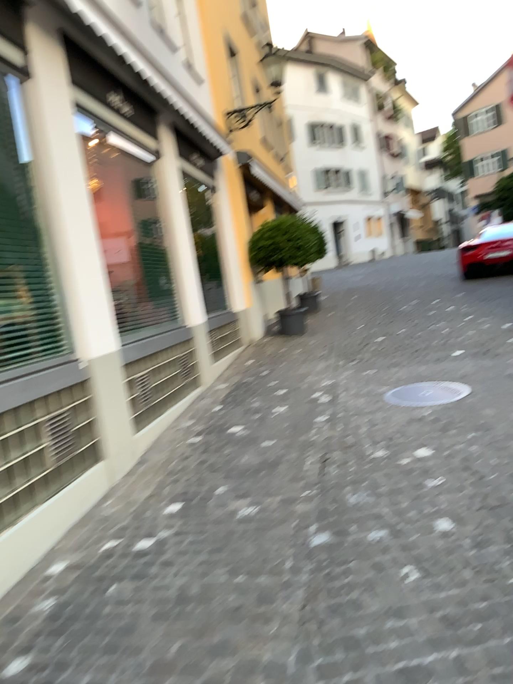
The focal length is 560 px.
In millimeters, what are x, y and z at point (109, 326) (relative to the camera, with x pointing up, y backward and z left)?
(65, -4312, 1115)

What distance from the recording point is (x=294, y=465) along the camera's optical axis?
3.95 m

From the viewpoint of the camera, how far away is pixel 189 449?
181 inches

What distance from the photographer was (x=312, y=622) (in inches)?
88.5

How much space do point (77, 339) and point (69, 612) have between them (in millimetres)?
1938

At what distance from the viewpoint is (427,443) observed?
156 inches

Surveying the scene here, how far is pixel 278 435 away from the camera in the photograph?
15.1 ft

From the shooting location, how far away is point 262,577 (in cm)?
262

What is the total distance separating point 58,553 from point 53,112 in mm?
2926

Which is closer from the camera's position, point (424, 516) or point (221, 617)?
point (221, 617)

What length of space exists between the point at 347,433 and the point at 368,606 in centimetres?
218

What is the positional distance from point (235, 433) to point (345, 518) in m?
1.88

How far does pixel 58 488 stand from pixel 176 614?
1.40 metres

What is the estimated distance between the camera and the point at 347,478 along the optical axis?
3.59m

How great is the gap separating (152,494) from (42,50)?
126 inches

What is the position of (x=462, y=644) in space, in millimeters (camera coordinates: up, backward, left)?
(-1101, -2006, -736)

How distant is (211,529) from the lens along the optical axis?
316 centimetres

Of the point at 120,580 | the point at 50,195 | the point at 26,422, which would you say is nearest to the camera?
the point at 120,580

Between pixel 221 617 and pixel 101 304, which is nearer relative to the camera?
pixel 221 617

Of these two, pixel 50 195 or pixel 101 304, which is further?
pixel 101 304

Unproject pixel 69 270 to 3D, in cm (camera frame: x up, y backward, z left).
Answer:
(45, -395, 130)

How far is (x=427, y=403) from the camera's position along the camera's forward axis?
4.82m

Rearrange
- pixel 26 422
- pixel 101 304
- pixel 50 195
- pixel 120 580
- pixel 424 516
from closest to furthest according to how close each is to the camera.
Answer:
pixel 120 580 → pixel 424 516 → pixel 26 422 → pixel 50 195 → pixel 101 304
